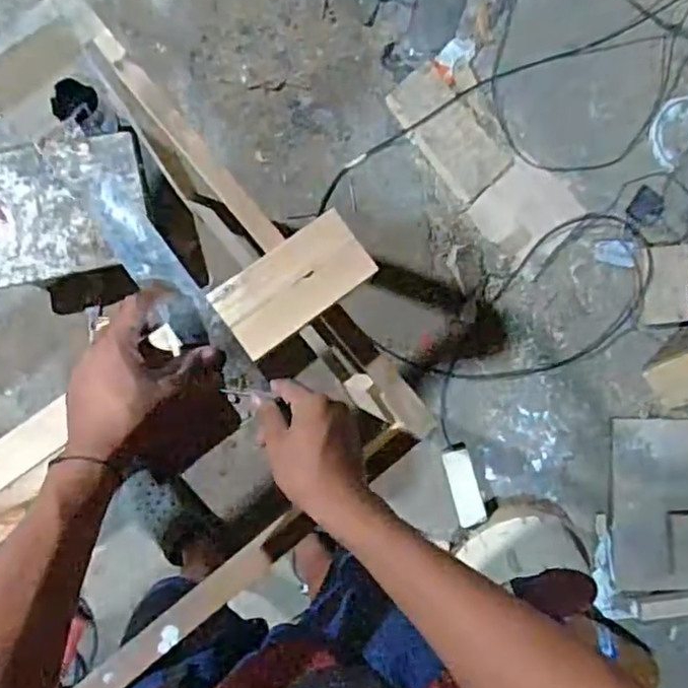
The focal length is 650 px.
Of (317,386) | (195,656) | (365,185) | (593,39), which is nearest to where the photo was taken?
(195,656)

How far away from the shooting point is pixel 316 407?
0.505 m

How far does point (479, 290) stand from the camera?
4.765ft

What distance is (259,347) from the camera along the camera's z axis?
0.579 m

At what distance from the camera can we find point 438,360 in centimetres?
143.6

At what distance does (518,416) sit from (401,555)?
41.54 inches

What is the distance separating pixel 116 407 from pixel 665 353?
1.375 meters

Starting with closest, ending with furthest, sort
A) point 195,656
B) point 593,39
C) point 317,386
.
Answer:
point 195,656, point 317,386, point 593,39

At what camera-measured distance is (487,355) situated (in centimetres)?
145.0

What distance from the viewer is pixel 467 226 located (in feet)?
4.775

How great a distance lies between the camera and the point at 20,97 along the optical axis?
1374mm

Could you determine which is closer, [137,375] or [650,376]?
[137,375]

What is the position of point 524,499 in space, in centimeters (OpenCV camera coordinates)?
(39.4, 34.0, 142.1)

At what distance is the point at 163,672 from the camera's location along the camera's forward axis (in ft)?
1.978

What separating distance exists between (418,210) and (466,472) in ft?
1.893

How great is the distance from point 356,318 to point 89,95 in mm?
674

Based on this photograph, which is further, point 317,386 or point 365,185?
point 365,185

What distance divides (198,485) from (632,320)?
41.03 inches

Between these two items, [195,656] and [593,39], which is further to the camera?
[593,39]

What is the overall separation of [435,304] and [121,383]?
3.355 feet

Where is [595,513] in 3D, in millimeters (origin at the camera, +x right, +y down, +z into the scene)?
(557, 377, 1439)

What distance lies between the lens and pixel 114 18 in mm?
1415

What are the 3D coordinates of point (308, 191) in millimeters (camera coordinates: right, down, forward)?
(-77, -335, 1429)
